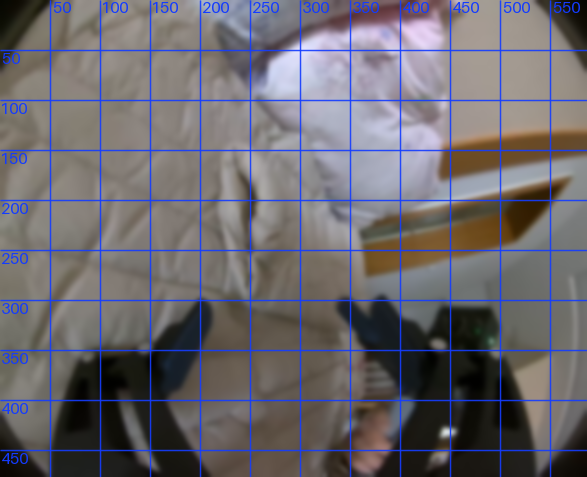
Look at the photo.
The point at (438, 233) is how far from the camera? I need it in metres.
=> Close to 1.604 m.
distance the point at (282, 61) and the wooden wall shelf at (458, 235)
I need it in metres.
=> Best guess: 1.900 m.
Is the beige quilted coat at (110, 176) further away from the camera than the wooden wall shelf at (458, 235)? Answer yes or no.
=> No.
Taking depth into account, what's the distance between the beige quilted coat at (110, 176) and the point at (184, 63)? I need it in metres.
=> approx 0.120 m
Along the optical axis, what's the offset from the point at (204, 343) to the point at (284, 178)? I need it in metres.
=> The gap is 0.160 m.
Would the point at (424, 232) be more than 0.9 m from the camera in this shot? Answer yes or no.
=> Yes.
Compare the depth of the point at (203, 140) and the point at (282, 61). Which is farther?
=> The point at (282, 61) is the more distant one.
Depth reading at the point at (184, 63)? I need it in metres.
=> Depth: 0.127 m.
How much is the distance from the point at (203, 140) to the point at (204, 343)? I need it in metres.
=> 0.143 m or so.
